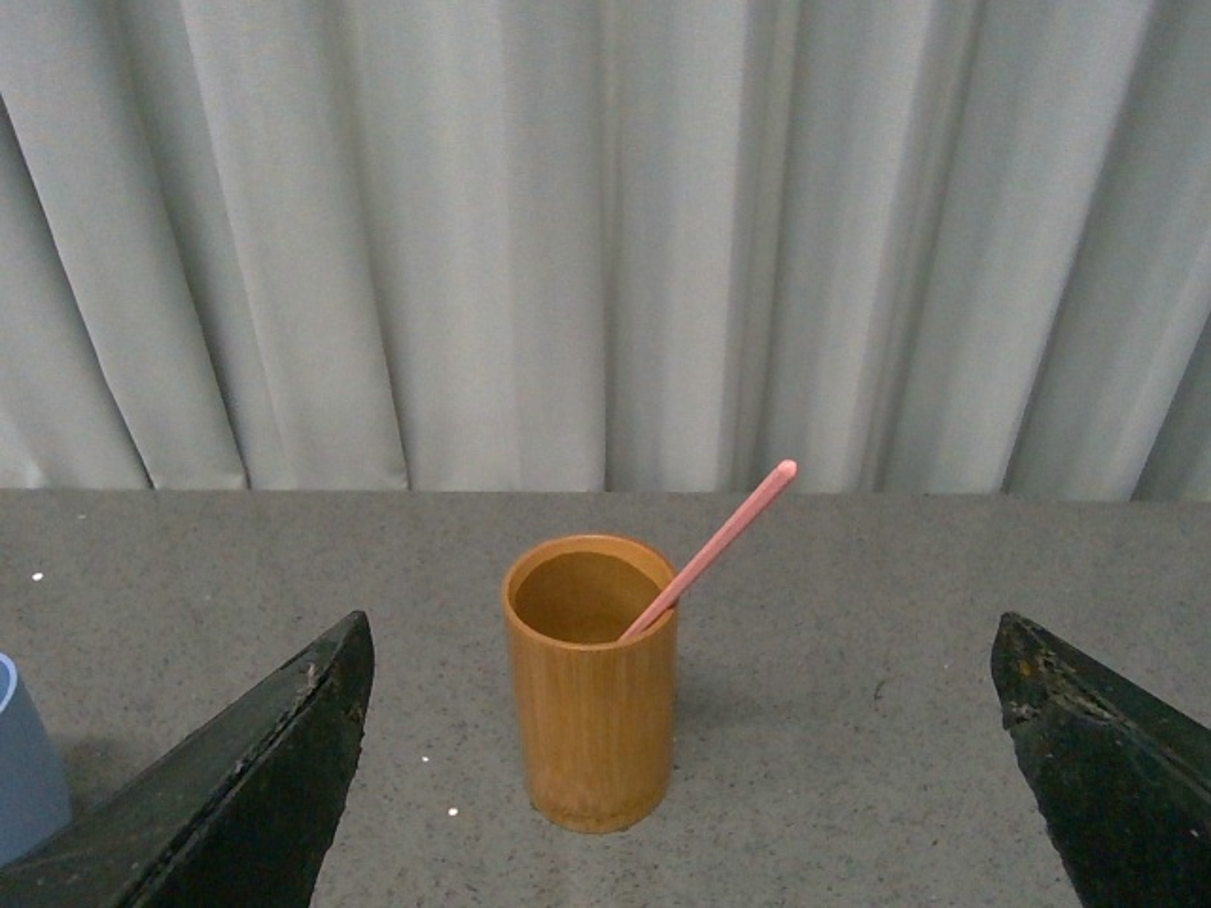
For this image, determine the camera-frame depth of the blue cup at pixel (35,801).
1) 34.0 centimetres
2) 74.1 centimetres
1
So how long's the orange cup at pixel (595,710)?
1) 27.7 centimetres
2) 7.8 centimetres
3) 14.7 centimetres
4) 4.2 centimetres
3
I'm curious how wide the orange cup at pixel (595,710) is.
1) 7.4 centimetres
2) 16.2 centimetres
1
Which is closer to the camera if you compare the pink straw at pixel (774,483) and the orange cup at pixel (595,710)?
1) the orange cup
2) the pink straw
2
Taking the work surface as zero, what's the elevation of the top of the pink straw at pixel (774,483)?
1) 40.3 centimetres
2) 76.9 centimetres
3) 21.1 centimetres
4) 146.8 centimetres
3
